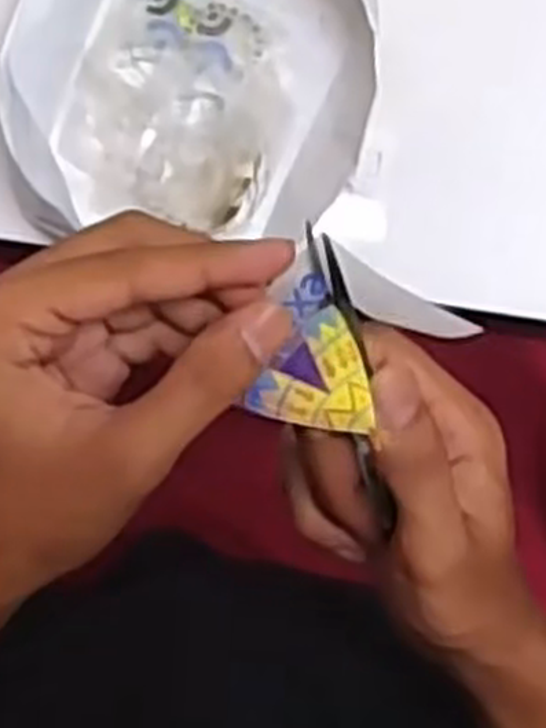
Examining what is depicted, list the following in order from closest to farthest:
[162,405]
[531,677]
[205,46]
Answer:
1. [162,405]
2. [531,677]
3. [205,46]

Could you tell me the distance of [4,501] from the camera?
322mm

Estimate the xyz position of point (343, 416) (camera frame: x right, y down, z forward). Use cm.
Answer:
(2.1, 1.6, 33.6)

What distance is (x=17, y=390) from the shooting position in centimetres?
32.0

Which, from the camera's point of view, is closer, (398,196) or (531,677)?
(531,677)

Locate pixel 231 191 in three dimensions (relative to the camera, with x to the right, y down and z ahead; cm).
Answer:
(-2.1, -8.7, 57.4)

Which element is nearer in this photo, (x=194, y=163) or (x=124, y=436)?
(x=124, y=436)

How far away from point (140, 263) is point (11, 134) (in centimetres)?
25.7

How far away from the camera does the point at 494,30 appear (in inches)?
23.39

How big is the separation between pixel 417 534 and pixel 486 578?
0.03 metres

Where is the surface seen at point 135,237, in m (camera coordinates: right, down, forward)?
(-0.042, -0.038, 0.335)

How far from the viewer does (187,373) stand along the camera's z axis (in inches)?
12.56

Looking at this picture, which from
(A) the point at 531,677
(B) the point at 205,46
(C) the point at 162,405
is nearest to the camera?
(C) the point at 162,405

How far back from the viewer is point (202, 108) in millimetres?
572

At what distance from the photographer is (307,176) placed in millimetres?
583

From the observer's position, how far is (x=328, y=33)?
1.895ft

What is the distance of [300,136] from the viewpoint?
577 millimetres

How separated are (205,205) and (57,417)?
271mm

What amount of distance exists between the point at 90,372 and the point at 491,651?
0.552ft

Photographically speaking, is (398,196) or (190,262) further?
(398,196)

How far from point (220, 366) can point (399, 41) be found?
0.32 metres

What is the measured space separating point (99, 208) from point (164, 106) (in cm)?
6.0

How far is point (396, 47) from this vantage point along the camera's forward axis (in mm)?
584
